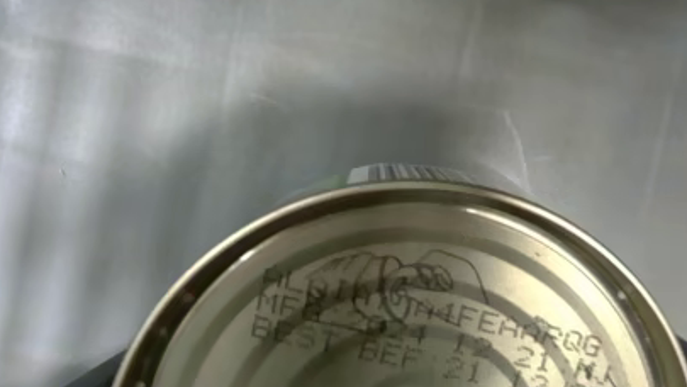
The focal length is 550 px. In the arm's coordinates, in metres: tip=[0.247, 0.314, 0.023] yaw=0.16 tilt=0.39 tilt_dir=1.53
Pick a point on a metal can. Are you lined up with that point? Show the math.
Metal can: pixel (404, 338)
Going straight down, the gripper lands at: (407, 363)
Error right in the picture ≈ -0.003 m
Error up in the picture ≈ 0.015 m
Picture right, in the arm's axes = (cos(yaw), sin(yaw)) = (cos(0.16), sin(0.16)) = (0.987, 0.159)
Picture up, in the arm's axes = (-sin(yaw), cos(yaw)) = (-0.159, 0.987)
Move = error right · picture right + error up · picture up = -0.003 · (0.987, 0.159) + 0.015 · (-0.159, 0.987) = (-0.005, 0.014) m
Target = tip + move = (0.247, 0.314) + (-0.005, 0.014) = (0.242, 0.328) m
Length of the move = √((-0.005)² + 0.014²) = 0.015 m
Lined up (within 0.02 m)? 0.015 < 0.02, so yes
